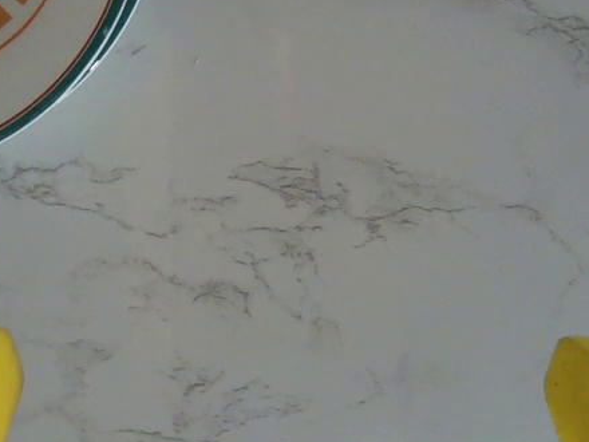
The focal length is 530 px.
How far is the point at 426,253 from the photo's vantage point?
22.6 centimetres

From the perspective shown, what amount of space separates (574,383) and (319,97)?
0.510 feet

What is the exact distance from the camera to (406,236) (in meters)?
0.225

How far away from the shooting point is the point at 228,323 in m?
0.227

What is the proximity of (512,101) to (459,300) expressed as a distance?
8.7cm

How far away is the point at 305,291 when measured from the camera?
22.6cm

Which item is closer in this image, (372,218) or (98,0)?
(98,0)

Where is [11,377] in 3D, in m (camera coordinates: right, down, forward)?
(-0.051, 0.028, 0.093)

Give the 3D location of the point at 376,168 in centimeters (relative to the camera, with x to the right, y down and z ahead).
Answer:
(3.5, -2.2, 22.2)

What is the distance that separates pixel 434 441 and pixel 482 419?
23 mm

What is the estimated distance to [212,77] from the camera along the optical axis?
217mm

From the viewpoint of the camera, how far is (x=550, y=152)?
0.731 ft

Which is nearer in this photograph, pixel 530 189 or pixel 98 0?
pixel 98 0

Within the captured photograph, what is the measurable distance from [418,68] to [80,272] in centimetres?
16.8

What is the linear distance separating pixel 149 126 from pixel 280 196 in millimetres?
63

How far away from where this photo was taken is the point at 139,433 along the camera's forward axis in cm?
23.0

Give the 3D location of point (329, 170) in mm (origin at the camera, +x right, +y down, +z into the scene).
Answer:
(15, -21, 221)

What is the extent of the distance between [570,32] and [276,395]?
19.8cm

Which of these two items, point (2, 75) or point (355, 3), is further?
point (355, 3)

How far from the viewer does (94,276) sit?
0.224 m

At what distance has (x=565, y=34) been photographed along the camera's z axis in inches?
8.59
